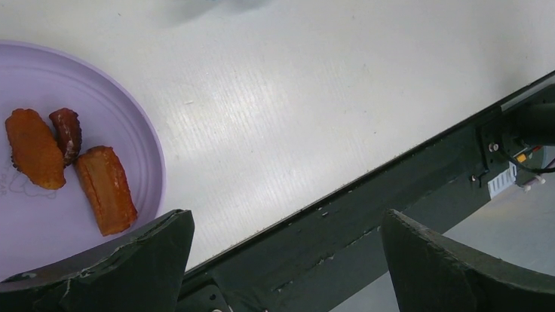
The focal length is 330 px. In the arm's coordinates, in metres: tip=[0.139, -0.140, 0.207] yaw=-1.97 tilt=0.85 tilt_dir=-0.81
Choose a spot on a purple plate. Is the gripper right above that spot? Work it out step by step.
Purple plate: at (29, 224)
Where the gripper would land: (208, 176)
Gap right in the picture ≈ -0.146 m
Gap up in the picture ≈ -0.032 m
Picture right, in the arm's axes = (cos(yaw), sin(yaw)) = (cos(-1.97), sin(-1.97)) = (-0.389, -0.921)
Picture up, in the arm's axes = (-sin(yaw), cos(yaw)) = (0.921, -0.389)
Move = gap right × picture right + gap up × picture up = -0.146 × (-0.389, -0.921) + (-0.032) × (0.921, -0.389) = (0.027, 0.147) m
Goal = tip + move = (0.139, -0.140) + (0.027, 0.147) = (0.166, 0.007) m
Length of the move = √(0.027² + 0.147²) = 0.149 m
Lined up (within 0.02 m)? 0.149 ≥ 0.02, so no
